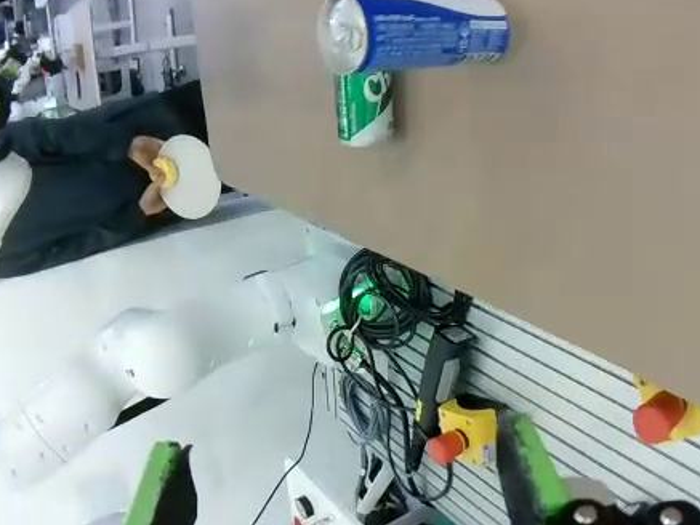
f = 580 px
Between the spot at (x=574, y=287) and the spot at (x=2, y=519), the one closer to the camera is the spot at (x=574, y=287).
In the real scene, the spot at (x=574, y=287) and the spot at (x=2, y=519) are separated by 186.3 cm, point to point.
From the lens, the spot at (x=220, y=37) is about 80.4 cm away.
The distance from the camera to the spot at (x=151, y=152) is 163.1 cm.
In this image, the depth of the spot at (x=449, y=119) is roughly 47.3 cm.
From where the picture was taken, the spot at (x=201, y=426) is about 175.5 cm away.
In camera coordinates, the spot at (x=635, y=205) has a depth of 35.0 cm.
